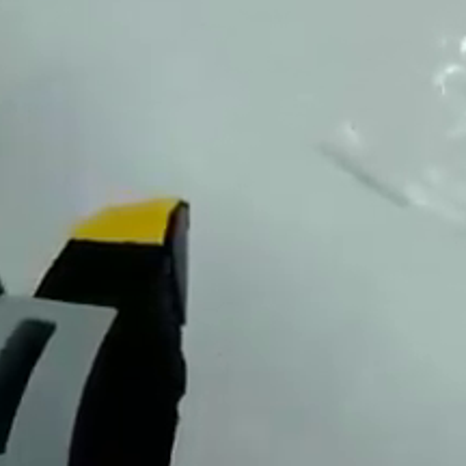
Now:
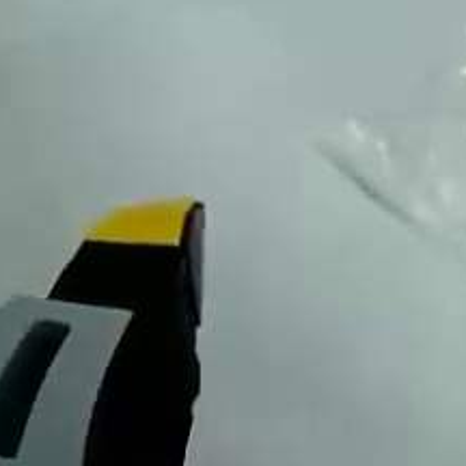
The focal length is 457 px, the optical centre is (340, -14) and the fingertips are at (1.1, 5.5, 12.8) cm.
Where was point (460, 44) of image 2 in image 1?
[442, 51]
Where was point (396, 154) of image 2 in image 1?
[389, 150]
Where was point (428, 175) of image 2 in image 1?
[426, 164]
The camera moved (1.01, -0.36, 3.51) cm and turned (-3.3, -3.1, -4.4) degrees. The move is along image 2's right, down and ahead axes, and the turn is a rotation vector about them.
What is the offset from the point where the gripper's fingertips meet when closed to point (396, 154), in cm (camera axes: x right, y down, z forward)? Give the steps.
Same point in image 1: (389, 150)
Lens distortion: significant, but it mostly cancels in the depth
Without the rotation = (389, 150) rotated by (3.3, 3.1, 4.4) degrees = (401, 126)
Shift in y = 126 - 154 = -28 px
Pixels from centre = 126 - (-14) = 140 px
Depth = (focal length * move down - pixels from centre * move ahead) / shift = (457 * (-0.36) - 140 * 3.51) / (-28) = (-164.52 - 491.4) / (-28) = -655.92 / (-28) = 23.4 cm
Right of the camera ≈ 3.0 cm
Down from the camera ≈ 9.1 cm
From the fingertips = (right, down, depth) - fingertips = (3.0, 9.1, 23.4) - (1.1, 5.5, 12.8) = (1.9, 3.6, 10.6) cm
Is that point where the fingertips would close? no
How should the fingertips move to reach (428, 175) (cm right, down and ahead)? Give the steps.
Same point in image 1: (426, 164)
Lens distortion: significant, but it mostly cancels in the depth
Without the rotation = (426, 164) rotated by (3.3, 3.1, 4.4) degrees = (437, 143)
Shift in y = 143 - 175 = -32 px
Pixels from centre = 143 - (-14) = 157 px
Depth = (focal length * move down - pixels from centre * move ahead) / shift = (457 * (-0.36) - 157 * 3.51) / (-32) = (-164.52 - 551.07) / (-32) = -715.59 / (-32) = 22.4 cm
Right of the camera ≈ 4.6 cm
Down from the camera ≈ 10.0 cm
From the fingertips = (right, down, depth) - fingertips = (4.6, 10.0, 22.4) - (1.1, 5.5, 12.8) = (3.5, 4.5, 9.6) cm
Is that point where the fingertips would close? no
